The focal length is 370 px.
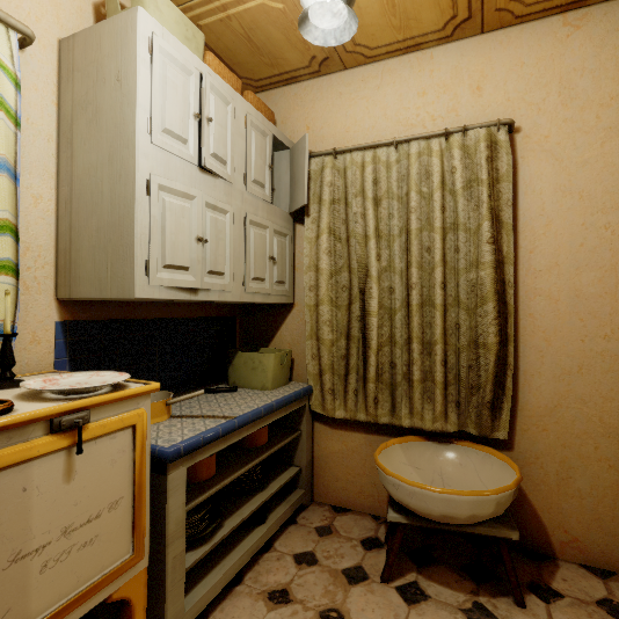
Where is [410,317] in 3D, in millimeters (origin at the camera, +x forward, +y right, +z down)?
(2179, 602, 43)

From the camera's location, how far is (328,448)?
8.27 feet

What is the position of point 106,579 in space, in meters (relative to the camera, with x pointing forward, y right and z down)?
(1.14, -0.61, 0.81)

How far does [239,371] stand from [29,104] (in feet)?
5.40

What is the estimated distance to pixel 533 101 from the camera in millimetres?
2004

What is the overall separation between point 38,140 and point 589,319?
271 cm

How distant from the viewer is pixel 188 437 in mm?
1472

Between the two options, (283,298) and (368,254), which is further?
(283,298)

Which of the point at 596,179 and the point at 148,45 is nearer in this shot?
the point at 148,45

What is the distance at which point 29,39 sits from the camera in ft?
4.69

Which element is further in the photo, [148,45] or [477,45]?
[477,45]

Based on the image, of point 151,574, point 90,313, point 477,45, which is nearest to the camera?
point 151,574

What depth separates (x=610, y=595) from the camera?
1706mm

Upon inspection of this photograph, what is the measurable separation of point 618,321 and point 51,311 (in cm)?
268

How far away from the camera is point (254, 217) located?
2.12 m

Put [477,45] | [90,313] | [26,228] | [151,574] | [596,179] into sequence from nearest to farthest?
1. [151,574]
2. [26,228]
3. [90,313]
4. [596,179]
5. [477,45]

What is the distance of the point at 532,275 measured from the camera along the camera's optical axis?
2.01m

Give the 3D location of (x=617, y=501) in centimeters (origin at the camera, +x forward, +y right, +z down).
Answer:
(185, 156, 97)

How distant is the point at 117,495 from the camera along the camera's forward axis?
118cm

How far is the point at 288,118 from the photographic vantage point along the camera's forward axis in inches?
104

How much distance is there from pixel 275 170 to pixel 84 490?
7.07 feet

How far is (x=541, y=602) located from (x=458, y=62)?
2849 millimetres

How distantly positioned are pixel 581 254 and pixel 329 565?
2.08 metres
